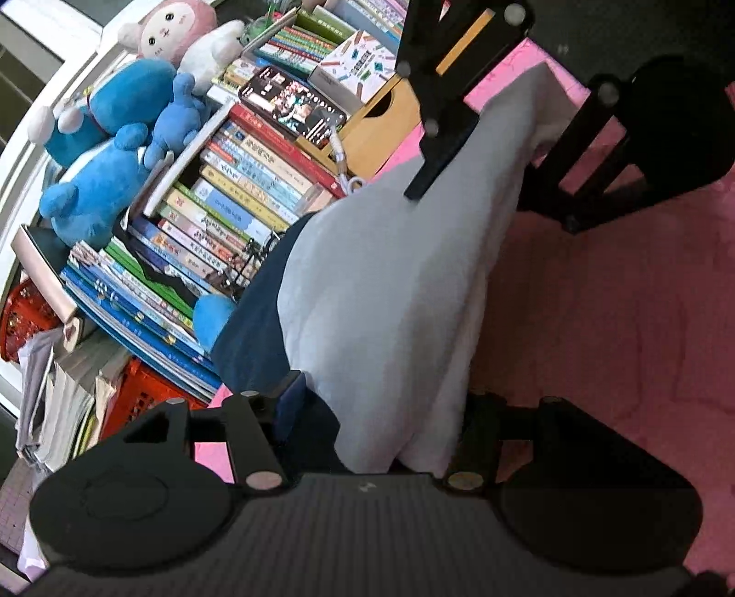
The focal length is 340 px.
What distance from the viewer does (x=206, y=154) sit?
41.1cm

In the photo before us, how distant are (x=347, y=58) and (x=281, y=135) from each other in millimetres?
160

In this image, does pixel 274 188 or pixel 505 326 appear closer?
pixel 505 326

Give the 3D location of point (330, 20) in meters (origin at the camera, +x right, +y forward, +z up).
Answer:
(-0.061, 0.445, 0.475)

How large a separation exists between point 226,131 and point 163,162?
9.8 cm

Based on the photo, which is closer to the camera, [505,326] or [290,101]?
[505,326]

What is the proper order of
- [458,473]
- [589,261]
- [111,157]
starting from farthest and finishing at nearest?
[111,157], [589,261], [458,473]

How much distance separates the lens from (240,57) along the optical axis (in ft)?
1.391

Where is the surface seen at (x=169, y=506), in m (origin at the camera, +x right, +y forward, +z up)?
(-0.036, 0.047, -0.038)

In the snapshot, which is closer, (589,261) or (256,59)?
(589,261)

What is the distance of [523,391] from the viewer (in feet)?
0.391

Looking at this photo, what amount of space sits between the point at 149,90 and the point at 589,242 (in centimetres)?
53.4

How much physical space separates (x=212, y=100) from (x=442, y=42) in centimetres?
47.2

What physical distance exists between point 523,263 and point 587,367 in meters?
0.069

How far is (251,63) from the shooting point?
1.418ft

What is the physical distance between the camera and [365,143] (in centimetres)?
44.7

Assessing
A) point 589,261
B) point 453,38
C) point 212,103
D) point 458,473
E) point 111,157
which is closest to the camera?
point 458,473

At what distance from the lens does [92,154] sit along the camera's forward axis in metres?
0.338

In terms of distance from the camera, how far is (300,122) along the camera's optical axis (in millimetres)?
442

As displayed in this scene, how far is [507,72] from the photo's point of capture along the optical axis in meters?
0.342

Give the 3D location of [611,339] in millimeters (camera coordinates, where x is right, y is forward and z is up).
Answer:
(87, 100, -15)

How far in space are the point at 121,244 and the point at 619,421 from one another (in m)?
0.509

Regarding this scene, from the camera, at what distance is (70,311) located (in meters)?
0.324
